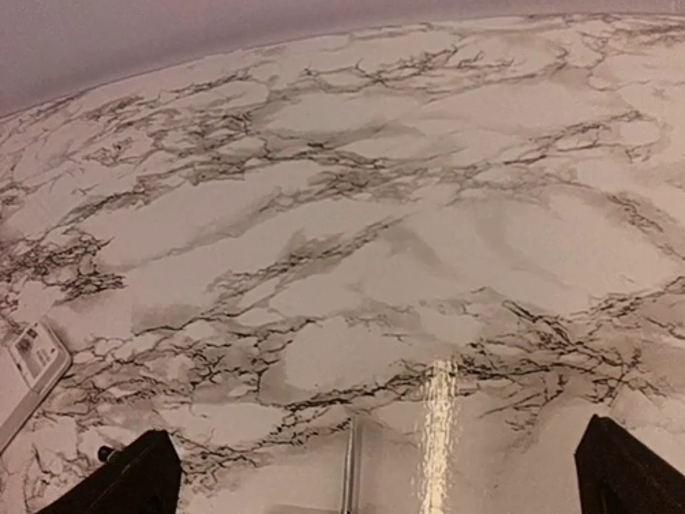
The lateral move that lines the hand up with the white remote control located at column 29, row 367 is twenty-three centimetres left.
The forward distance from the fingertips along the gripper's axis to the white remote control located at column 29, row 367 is twelve centimetres.
